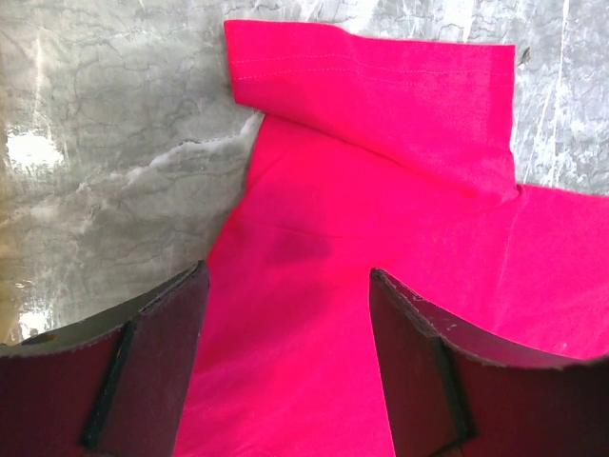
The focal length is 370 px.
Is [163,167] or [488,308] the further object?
[488,308]

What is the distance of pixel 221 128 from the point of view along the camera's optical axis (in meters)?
0.165

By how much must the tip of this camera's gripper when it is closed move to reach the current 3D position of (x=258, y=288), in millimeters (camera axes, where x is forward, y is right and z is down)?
(38, -17, 11)

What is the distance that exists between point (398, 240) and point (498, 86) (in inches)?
4.58

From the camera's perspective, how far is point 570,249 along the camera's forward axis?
32.0 centimetres

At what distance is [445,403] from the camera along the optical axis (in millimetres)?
70

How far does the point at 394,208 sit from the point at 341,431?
0.144 metres

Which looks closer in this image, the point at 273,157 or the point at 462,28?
the point at 273,157

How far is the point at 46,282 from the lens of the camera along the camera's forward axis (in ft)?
0.478

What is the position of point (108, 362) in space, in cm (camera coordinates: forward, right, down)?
(7.5, -4.0, 2.7)

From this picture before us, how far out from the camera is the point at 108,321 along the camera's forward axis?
88 millimetres

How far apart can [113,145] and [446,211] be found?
7.46 inches

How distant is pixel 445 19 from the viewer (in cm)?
21.2

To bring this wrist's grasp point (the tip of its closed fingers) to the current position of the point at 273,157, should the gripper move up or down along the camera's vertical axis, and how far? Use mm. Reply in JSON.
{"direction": "up", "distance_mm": 53}

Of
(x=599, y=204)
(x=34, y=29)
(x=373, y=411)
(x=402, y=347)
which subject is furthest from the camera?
(x=599, y=204)

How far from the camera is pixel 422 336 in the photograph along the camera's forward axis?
0.274ft

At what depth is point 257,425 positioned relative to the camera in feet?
0.663

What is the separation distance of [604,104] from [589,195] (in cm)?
7.6

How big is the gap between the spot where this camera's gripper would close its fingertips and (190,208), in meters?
0.055

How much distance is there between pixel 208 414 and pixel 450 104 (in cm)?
21.8

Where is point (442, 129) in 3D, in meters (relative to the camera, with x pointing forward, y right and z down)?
(0.218, 0.082, -0.059)

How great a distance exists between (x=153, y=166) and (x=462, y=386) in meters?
0.140

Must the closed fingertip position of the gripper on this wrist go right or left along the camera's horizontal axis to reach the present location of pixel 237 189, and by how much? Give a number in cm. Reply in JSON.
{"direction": "left", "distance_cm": 2.5}

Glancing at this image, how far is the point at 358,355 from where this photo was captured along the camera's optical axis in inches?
8.94

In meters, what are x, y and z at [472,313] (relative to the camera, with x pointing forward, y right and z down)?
(0.273, 0.125, 0.061)

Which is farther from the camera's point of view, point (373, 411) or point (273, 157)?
point (373, 411)

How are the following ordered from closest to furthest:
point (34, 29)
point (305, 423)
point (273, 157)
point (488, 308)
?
1. point (34, 29)
2. point (273, 157)
3. point (305, 423)
4. point (488, 308)
